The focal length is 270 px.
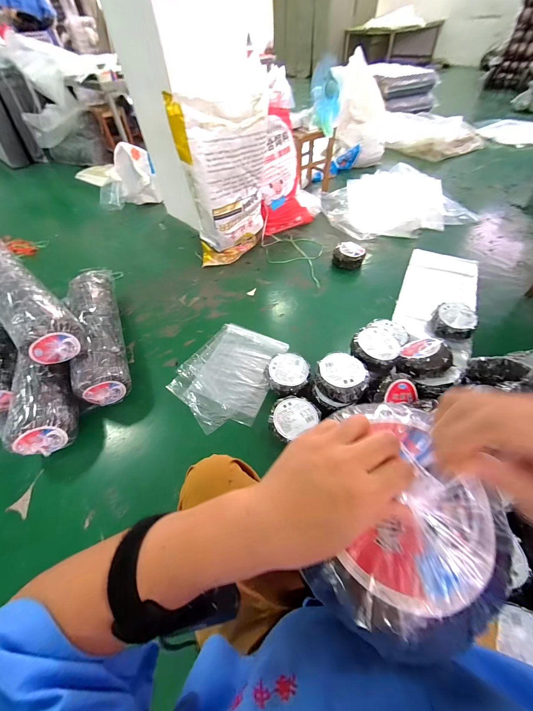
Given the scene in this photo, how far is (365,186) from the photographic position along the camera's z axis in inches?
81.76

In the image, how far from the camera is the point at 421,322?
130.2cm

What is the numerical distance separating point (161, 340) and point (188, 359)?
7.76 inches

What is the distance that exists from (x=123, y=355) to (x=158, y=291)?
1.739 ft

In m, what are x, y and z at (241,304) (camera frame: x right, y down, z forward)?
(-0.132, -0.270, 1.408)

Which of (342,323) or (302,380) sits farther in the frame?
(342,323)

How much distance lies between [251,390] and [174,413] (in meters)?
0.312

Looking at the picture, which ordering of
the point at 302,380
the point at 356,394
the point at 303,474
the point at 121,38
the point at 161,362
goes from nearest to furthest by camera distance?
the point at 303,474
the point at 356,394
the point at 302,380
the point at 161,362
the point at 121,38

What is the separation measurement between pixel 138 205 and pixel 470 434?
2583mm

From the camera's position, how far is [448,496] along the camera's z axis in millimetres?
212

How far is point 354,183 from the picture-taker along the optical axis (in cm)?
211.8

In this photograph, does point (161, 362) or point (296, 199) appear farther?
point (296, 199)

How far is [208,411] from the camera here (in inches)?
40.71

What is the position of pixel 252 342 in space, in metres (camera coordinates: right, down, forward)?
(-0.065, -0.059, 1.222)

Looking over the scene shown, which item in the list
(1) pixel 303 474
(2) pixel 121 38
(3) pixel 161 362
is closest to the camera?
(1) pixel 303 474

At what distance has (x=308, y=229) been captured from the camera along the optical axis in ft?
6.053

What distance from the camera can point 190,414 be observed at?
1.035m

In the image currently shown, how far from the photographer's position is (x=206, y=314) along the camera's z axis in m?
1.375

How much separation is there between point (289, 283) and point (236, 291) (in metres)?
0.306

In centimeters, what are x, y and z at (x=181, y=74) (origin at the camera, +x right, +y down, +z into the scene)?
(-39.7, -130.6, 123.8)

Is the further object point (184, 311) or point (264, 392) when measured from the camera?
point (184, 311)

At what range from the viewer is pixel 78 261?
5.817 feet

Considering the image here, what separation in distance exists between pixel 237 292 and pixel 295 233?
0.682 meters
